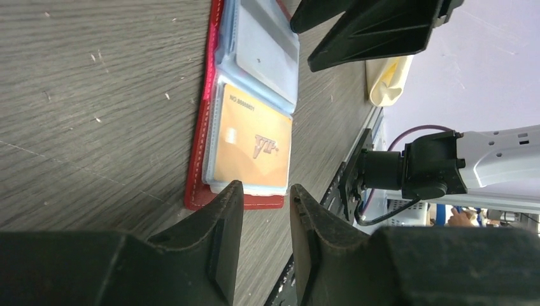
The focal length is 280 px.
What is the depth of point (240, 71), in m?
0.158
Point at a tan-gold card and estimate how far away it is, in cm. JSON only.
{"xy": [255, 127], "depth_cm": 17.7}
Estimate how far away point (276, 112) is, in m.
0.199
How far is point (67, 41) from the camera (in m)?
0.092
